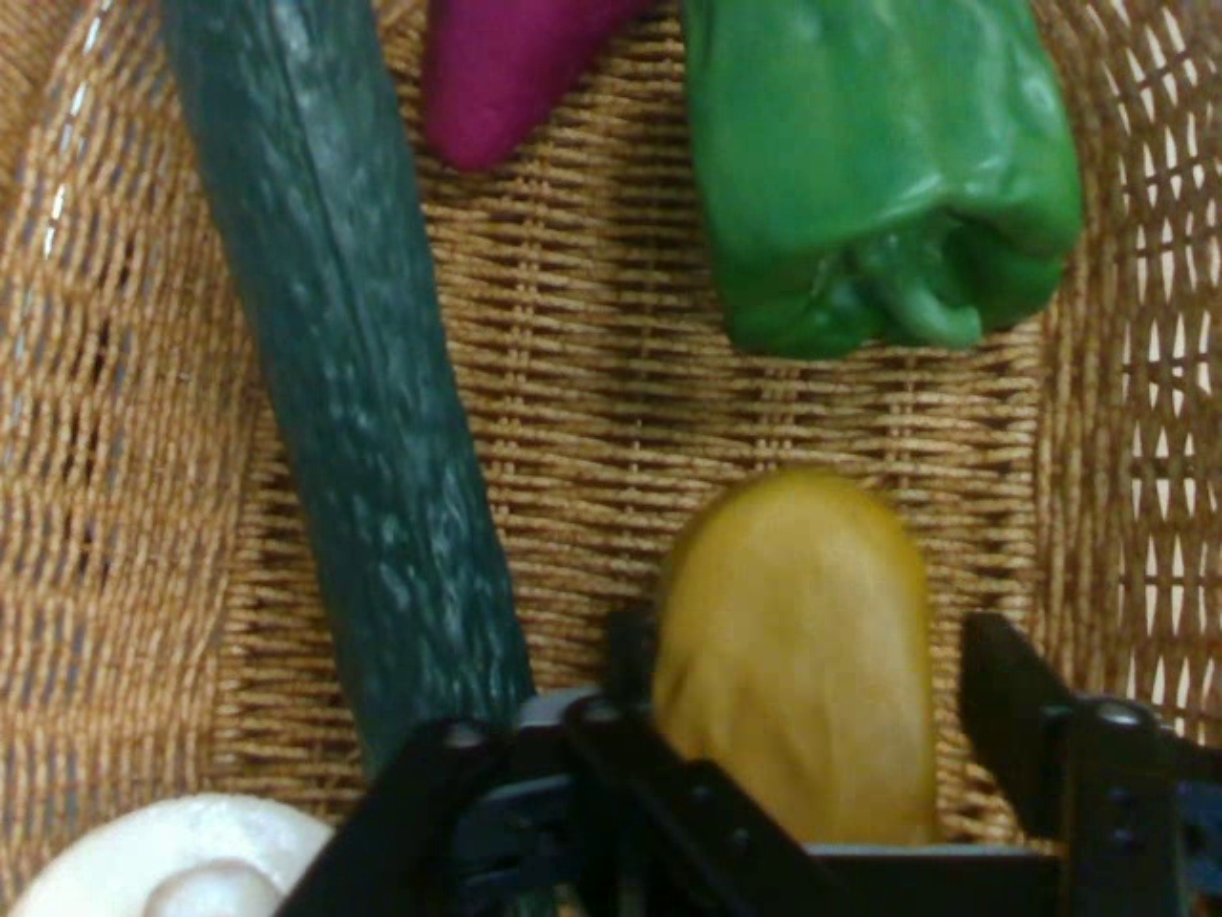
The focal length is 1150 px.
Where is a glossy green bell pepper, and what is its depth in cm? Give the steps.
Position in the image: (869, 172)
Endpoints: (697, 183), (1078, 161)
Size in pixels = sqrt((1078 - 697)^2 + (183 - 161)^2) = 382 px
Actual size ≈ 6.2 cm
Distance from the camera = focal length * actual size / size in pixels = 1150 * 6.2 / 382 = 18.7 cm
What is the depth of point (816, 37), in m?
0.191
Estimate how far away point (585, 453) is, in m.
0.260
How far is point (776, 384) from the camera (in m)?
0.259
